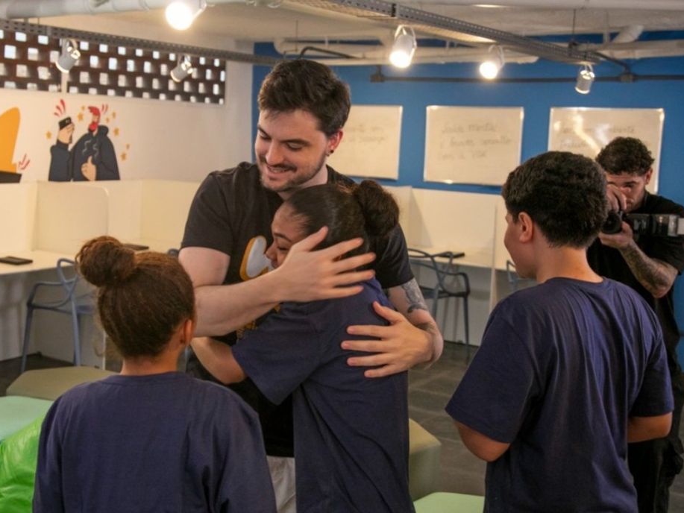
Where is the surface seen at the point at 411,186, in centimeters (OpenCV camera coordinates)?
(61, -61, 769)

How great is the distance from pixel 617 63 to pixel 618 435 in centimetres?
544

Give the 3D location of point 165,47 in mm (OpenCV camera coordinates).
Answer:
(-1269, -1501, 6266)

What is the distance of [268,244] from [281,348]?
31 centimetres

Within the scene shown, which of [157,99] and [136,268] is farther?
[157,99]

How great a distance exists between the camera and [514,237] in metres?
1.65

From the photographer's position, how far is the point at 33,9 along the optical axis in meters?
5.17

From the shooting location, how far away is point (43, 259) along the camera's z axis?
5773 millimetres

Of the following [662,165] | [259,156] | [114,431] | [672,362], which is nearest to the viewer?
[114,431]

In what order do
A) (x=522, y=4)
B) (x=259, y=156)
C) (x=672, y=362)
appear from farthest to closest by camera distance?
1. (x=522, y=4)
2. (x=672, y=362)
3. (x=259, y=156)

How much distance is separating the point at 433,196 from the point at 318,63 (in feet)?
18.7

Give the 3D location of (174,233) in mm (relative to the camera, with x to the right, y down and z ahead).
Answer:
(-1321, -180, 6906)

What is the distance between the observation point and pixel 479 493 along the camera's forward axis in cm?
411

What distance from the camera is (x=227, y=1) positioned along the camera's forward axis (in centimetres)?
434

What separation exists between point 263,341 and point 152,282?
24 cm

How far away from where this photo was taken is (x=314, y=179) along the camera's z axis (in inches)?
70.6

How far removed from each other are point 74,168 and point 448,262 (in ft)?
9.74

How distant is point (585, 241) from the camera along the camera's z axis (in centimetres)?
161

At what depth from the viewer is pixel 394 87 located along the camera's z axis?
789cm

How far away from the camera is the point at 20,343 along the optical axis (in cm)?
624

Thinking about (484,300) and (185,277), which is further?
(484,300)

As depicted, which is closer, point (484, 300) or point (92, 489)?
point (92, 489)

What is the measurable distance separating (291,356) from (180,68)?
5823 millimetres
